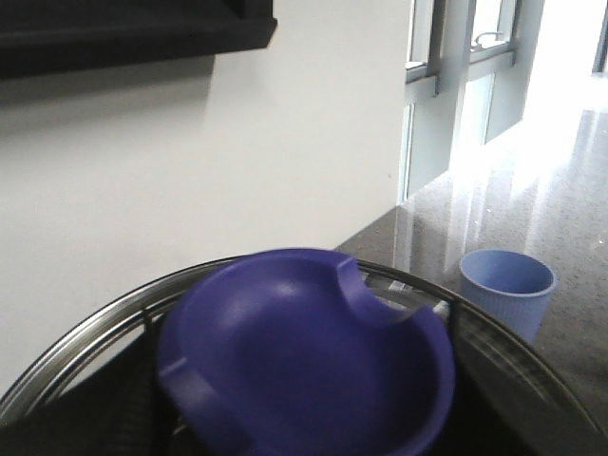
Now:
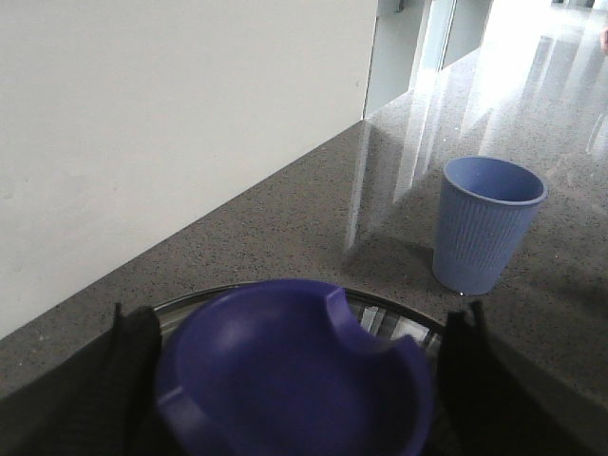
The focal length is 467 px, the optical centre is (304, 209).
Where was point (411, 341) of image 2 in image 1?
moved
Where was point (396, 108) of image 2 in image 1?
[430, 193]
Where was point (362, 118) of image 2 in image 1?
[398, 202]
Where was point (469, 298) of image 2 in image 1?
hidden
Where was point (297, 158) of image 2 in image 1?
[337, 246]
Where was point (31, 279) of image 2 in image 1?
hidden
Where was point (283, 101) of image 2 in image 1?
[320, 200]
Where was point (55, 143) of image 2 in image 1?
[134, 258]
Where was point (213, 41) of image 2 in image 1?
[257, 162]
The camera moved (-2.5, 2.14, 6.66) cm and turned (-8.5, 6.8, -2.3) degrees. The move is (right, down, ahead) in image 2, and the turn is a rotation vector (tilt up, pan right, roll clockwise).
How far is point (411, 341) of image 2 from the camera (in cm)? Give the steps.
Match in image 1: it moved, so can't triangulate
Estimated depth ≈ 11.4 cm
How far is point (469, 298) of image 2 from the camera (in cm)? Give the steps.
Match in image 1: hidden, so can't triangulate
Estimated depth ≈ 41.1 cm
